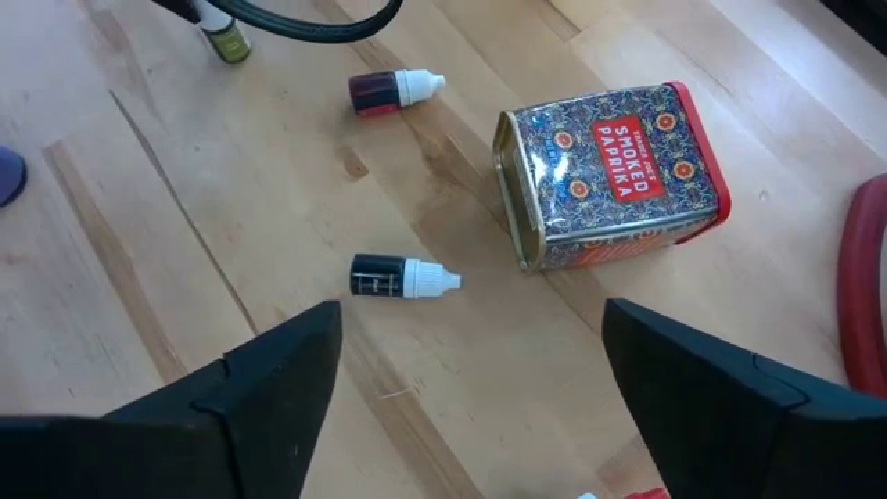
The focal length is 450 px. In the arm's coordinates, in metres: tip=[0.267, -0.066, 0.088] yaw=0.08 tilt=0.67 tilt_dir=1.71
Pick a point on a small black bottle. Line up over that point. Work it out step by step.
Small black bottle: pixel (399, 277)
Spot straight below the gripper: (473, 357)
Gap right in the image ≈ -0.032 m
Gap up in the image ≈ 0.033 m
Image right, in the arm's axes = (cos(yaw), sin(yaw)) = (cos(0.08), sin(0.08)) = (0.997, 0.080)
Image up, in the arm's axes = (-sin(yaw), cos(yaw)) = (-0.080, 0.997)
Move = gap right · image right + gap up · image up = -0.032 · (0.997, 0.080) + 0.033 · (-0.080, 0.997) = (-0.035, 0.030) m
New position = tip + move = (0.267, -0.066) + (-0.035, 0.030) = (0.232, -0.036) m
Distance to move = √((-0.035)² + 0.030²) = 0.046 m
Lined up already (within 0.02 m)? 0.046 ≥ 0.02, so no
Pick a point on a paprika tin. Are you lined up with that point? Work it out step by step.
Paprika tin: pixel (609, 175)
Spot straight below the gripper: (473, 357)
Gap right in the image ≈ 0.055 m
Gap up in the image ≈ 0.068 m
Image right, in the arm's axes = (cos(yaw), sin(yaw)) = (cos(0.08), sin(0.08)) = (0.997, 0.080)
Image up, in the arm's axes = (-sin(yaw), cos(yaw)) = (-0.080, 0.997)
Move = gap right · image right + gap up · image up = 0.055 · (0.997, 0.080) + 0.068 · (-0.080, 0.997) = (0.049, 0.072) m
New position = tip + move = (0.267, -0.066) + (0.049, 0.072) = (0.316, 0.006) m
Distance to move = √(0.049² + 0.072²) = 0.087 m
Lined up (within 0.02 m)? 0.087 ≥ 0.02, so no
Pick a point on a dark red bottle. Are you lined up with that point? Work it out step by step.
Dark red bottle: pixel (392, 92)
Spot straight below the gripper: (473, 357)
Gap right in the image ≈ -0.038 m
Gap up in the image ≈ 0.127 m
Image right, in the arm's axes = (cos(yaw), sin(yaw)) = (cos(0.08), sin(0.08)) = (0.997, 0.080)
Image up, in the arm's axes = (-sin(yaw), cos(yaw)) = (-0.080, 0.997)
Move = gap right · image right + gap up · image up = -0.038 · (0.997, 0.080) + 0.127 · (-0.080, 0.997) = (-0.048, 0.124) m
New position = tip + move = (0.267, -0.066) + (-0.048, 0.124) = (0.219, 0.058) m
Distance to move = √((-0.048)² + 0.124²) = 0.133 m
Lined up (within 0.02 m)? 0.133 ≥ 0.02, so no
